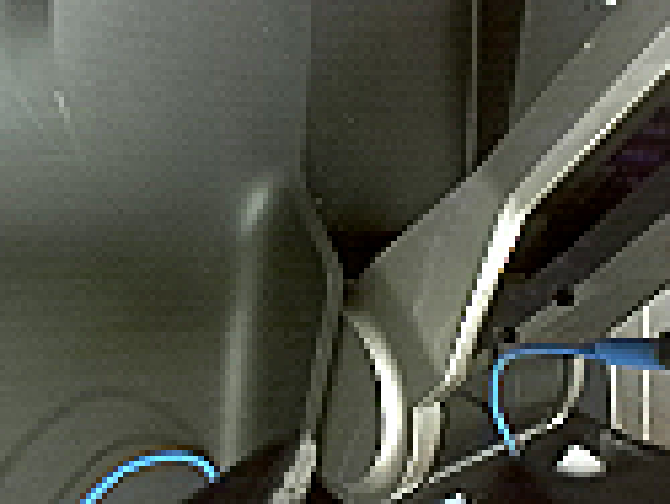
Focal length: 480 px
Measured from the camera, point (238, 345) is 10.4 inches away.
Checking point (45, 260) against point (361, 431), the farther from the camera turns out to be point (361, 431).
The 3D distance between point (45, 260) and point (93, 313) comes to 1.2 inches.
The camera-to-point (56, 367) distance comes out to 8.5 inches.
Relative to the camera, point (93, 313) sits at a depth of 8.7 inches.
